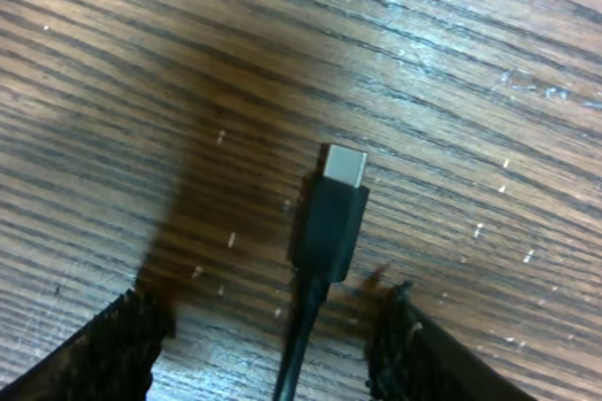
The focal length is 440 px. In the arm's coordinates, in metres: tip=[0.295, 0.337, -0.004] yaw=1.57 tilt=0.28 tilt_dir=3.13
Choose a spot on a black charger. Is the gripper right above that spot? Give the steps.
Black charger: pixel (326, 234)
Spot straight below the gripper: (271, 309)
Error right in the image ≈ 0.012 m
Error up in the image ≈ 0.019 m
Image right, in the arm's axes = (cos(yaw), sin(yaw)) = (cos(1.57), sin(1.57)) = (0.001, 1.000)
Image up, in the arm's axes = (-sin(yaw), cos(yaw)) = (-1.000, 0.001)
Move = error right × image right + error up × image up = 0.012 × (0.001, 1.000) + 0.019 × (-1.000, 0.001) = (-0.019, 0.012) m
Target = tip + move = (0.295, 0.337) + (-0.019, 0.012) = (0.276, 0.349) m
Length of the move = √((-0.019)² + 0.012²) = 0.022 m
Lined up (within 0.02 m)? 0.022 ≥ 0.02, so no
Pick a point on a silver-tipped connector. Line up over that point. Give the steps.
Silver-tipped connector: pixel (342, 173)
Spot straight below the gripper: (271, 309)
Error right in the image ≈ 0.015 m
Error up in the image ≈ 0.032 m
Image right, in the arm's axes = (cos(yaw), sin(yaw)) = (cos(1.57), sin(1.57)) = (0.001, 1.000)
Image up, in the arm's axes = (-sin(yaw), cos(yaw)) = (-1.000, 0.001)
Move = error right × image right + error up × image up = 0.015 × (0.001, 1.000) + 0.032 × (-1.000, 0.001) = (-0.032, 0.015) m
Target = tip + move = (0.295, 0.337) + (-0.032, 0.015) = (0.263, 0.352) m
Length of the move = √((-0.032)² + 0.015²) = 0.035 m
Lined up before moving (within 0.02 m)? 0.035 ≥ 0.02, so no
